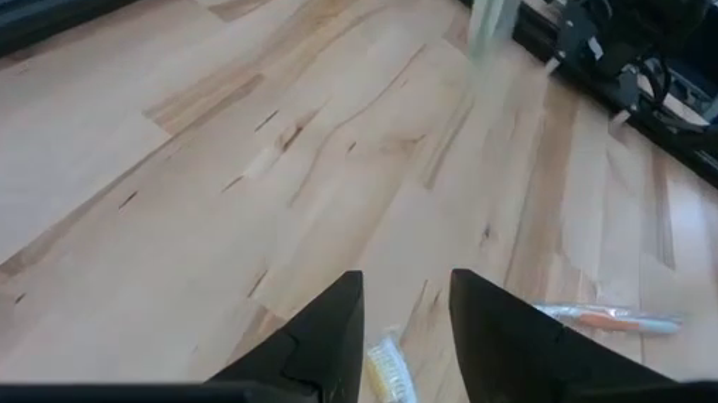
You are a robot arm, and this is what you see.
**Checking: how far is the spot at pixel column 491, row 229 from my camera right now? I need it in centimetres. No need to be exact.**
approx. 34 centimetres

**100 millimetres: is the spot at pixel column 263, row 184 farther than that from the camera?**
yes

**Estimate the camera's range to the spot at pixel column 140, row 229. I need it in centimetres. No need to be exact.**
approx. 23 centimetres

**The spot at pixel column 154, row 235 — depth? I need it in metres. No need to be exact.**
approx. 0.23 metres

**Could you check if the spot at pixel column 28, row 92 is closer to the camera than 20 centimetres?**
no

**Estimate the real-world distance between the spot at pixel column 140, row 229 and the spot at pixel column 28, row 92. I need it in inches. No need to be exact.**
approx. 4 inches

